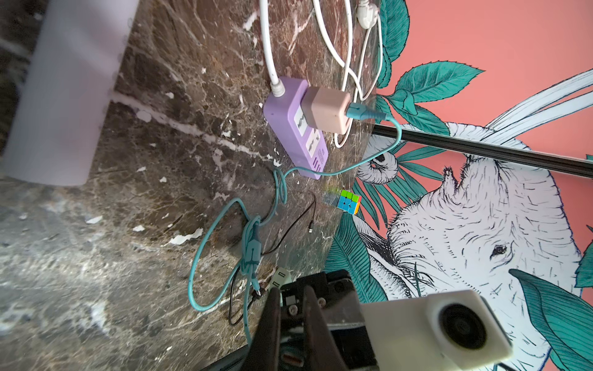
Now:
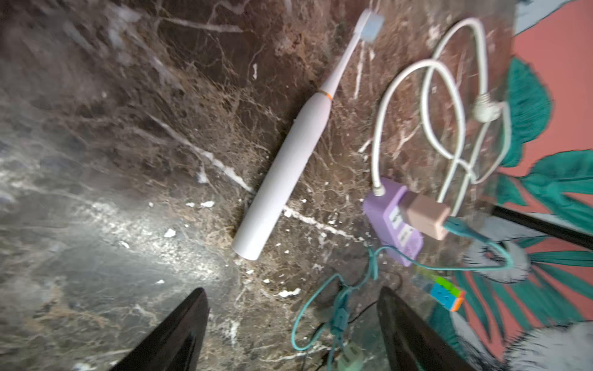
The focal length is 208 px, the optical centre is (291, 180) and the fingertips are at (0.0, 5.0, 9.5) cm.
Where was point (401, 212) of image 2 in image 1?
[305, 112]
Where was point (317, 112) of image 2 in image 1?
out of view
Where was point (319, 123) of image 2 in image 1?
out of view
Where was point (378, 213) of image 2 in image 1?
[281, 118]
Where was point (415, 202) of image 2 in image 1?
[318, 94]
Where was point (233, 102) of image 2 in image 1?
out of view
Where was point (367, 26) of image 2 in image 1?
out of view
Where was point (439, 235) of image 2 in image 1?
[342, 128]
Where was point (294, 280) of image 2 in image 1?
[189, 219]
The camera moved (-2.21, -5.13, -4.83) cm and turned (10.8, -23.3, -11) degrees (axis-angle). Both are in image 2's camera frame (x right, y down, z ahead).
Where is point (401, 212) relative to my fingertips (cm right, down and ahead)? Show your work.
Match in image 1: (305, 112)
Lens distortion: small, but non-square pixels can throw off triangulation
Depth by eye ≈ 25.6 cm
Right of the camera ≈ 13.7 cm
Down from the camera ≈ 3.8 cm
Offset = (right, down, depth) - fingertips = (13.7, 3.8, 25.6) - (0.0, 5.0, 9.5) = (13.7, -1.2, 16.1) cm
Is that point where the fingertips would close? no
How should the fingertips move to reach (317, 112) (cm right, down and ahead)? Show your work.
Match in image 1: out of view, so can't triangulate
Depth by eye ≈ 16.2 cm
Right of the camera ≈ 2.1 cm
Down from the camera ≈ -5.0 cm
Offset = (right, down, depth) - fingertips = (2.1, -5.0, 16.2) - (0.0, 5.0, 9.5) = (2.1, -10.0, 6.7) cm
Is that point where the fingertips would close? no
